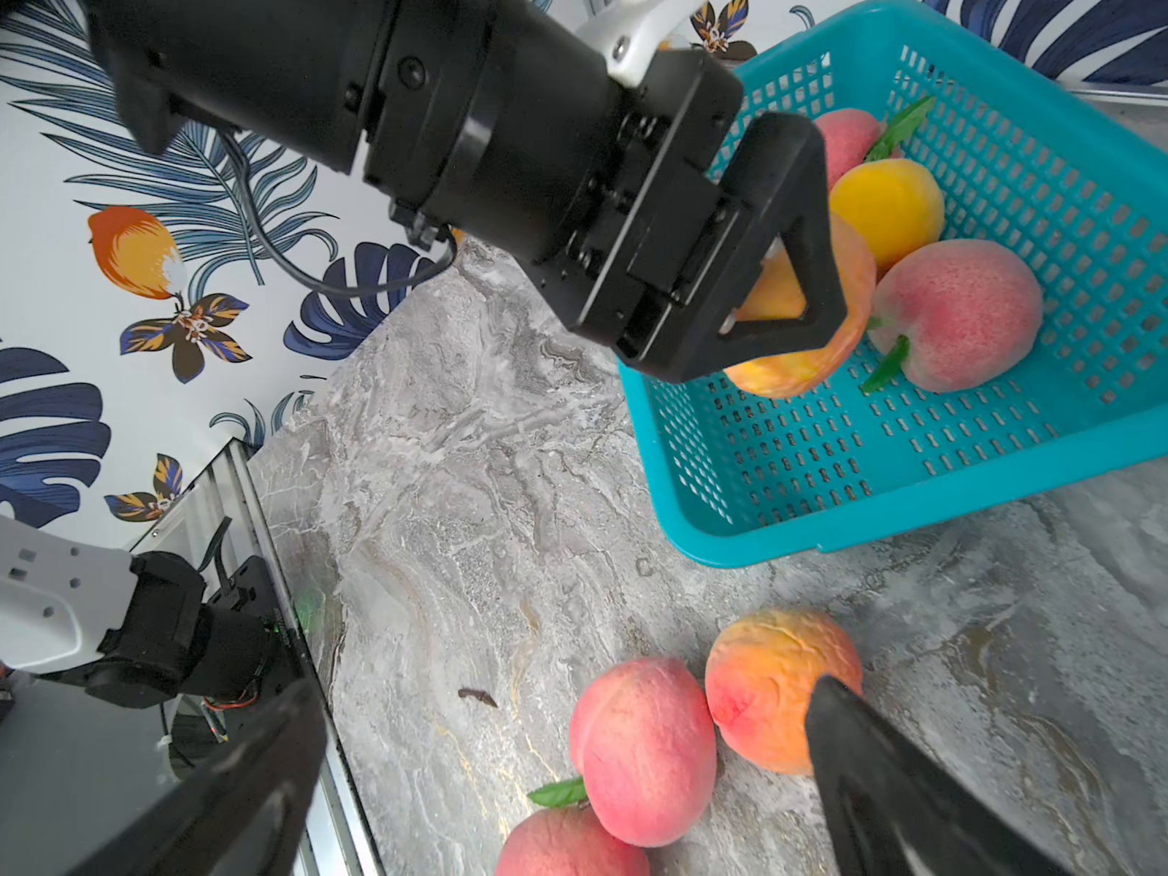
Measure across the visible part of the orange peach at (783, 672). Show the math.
True size ~ 7.1 cm
Endpoints: (736, 751), (820, 613)
Size in pixels = sqrt((820 - 736)**2 + (751 - 613)**2) = 162 px
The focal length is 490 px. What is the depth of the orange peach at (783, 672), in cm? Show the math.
Distance = focal length * true size / size in pixels = 490 * 7.1 / 162 = 21.5 cm
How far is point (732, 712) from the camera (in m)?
0.223
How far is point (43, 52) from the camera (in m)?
0.404
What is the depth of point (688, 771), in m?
0.223
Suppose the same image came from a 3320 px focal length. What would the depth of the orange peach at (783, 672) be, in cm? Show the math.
Distance = focal length * true size / size in pixels = 3320 * 7.1 / 162 = 145.5 cm
